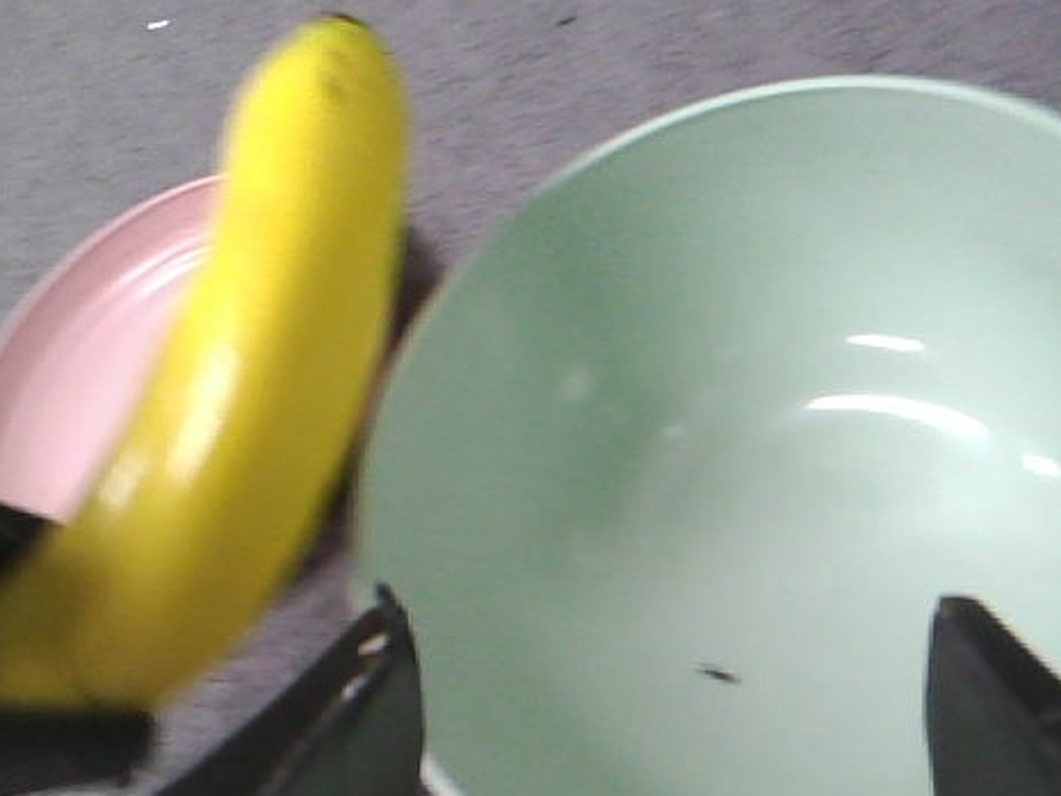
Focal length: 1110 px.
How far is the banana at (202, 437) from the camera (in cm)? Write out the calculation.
Physical size ≈ 14.6 cm
Edge pixels: (45, 704), (404, 95)
Apparent size = √((404 - 45)² + (704 - 95)²) = 707 px
Distance = focal length × physical size / apparent size = 1110 × 14.6 / 707 = 22.9 cm
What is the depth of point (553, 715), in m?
0.271
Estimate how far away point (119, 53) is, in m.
0.627
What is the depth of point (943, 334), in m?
0.309
